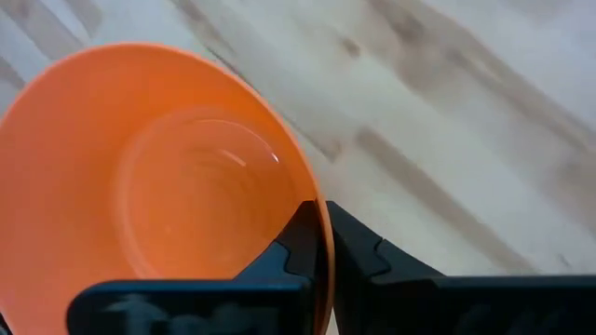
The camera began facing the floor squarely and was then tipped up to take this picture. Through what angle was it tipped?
16 deg
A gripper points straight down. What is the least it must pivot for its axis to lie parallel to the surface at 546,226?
90 deg
